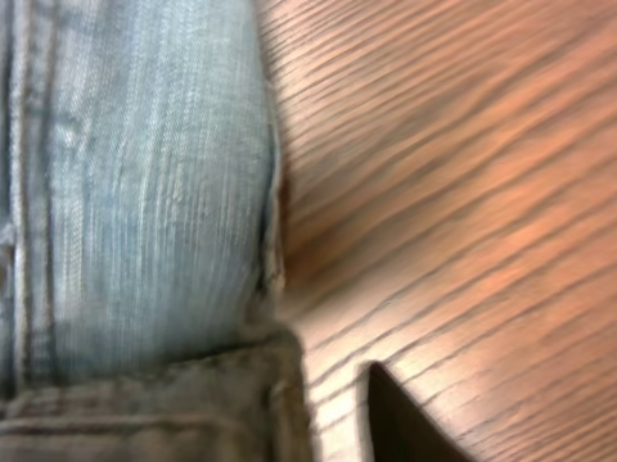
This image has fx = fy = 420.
(1) Where along the depth axis is pixel (241, 59), counting from the camera?
Solution: It's about 12.2 centimetres away.
(2) What's the depth to pixel (481, 59)?
Solution: The depth is 12.7 centimetres.
(3) Pixel (111, 294) — depth?
Solution: Depth: 12.5 centimetres.
